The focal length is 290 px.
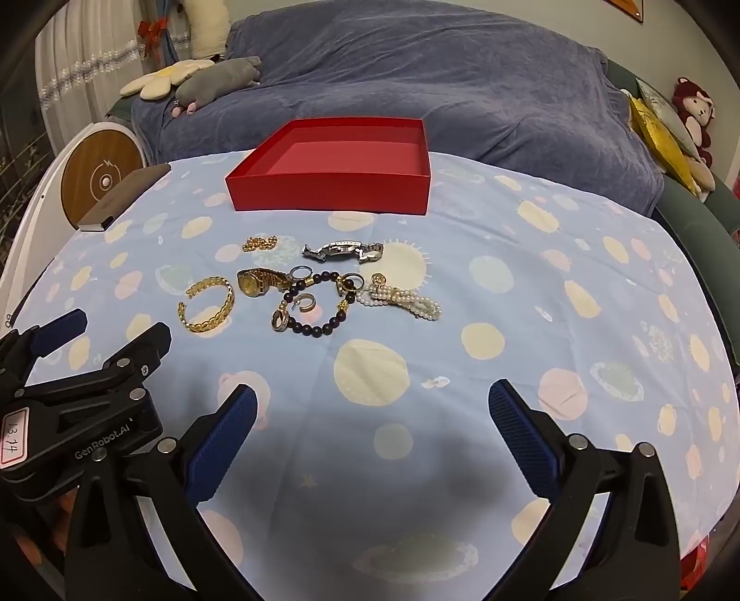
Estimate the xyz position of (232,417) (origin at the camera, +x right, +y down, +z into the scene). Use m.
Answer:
(-0.047, 0.040, 0.084)

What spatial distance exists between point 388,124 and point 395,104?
410 mm

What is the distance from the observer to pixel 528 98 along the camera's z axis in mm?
791

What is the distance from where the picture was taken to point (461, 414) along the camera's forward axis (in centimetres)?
17.1

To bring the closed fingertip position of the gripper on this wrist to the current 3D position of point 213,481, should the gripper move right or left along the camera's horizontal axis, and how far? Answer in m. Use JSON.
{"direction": "left", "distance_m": 0.049}

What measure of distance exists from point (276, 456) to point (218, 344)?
0.340 ft

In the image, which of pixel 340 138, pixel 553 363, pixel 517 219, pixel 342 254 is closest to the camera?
pixel 553 363

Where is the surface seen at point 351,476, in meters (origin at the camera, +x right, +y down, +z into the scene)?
(-0.011, 0.106, 0.148)

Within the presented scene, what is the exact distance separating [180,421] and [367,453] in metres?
0.139

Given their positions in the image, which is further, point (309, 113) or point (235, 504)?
point (309, 113)

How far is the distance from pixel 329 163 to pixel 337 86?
2.475ft

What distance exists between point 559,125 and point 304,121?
851 millimetres

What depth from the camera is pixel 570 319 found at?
0.217m

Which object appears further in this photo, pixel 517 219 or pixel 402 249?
pixel 517 219

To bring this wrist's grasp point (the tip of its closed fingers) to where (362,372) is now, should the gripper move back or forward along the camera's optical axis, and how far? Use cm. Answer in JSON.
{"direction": "forward", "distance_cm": 6.3}

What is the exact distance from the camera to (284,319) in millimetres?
219

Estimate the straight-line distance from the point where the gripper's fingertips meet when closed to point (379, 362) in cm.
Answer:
6.8

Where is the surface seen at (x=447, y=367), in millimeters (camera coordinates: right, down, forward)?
(55, 48, 194)

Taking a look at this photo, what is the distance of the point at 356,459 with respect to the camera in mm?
154

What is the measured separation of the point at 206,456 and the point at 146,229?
0.409 meters

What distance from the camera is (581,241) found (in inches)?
11.50

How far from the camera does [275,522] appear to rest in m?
0.126

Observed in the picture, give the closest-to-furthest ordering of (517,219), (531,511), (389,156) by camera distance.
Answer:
1. (531,511)
2. (517,219)
3. (389,156)

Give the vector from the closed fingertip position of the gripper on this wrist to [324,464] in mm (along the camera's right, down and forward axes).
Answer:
(-29, 64, 23)

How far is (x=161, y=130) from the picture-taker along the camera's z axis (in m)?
0.816

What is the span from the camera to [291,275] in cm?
24.6

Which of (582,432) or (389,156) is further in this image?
(389,156)
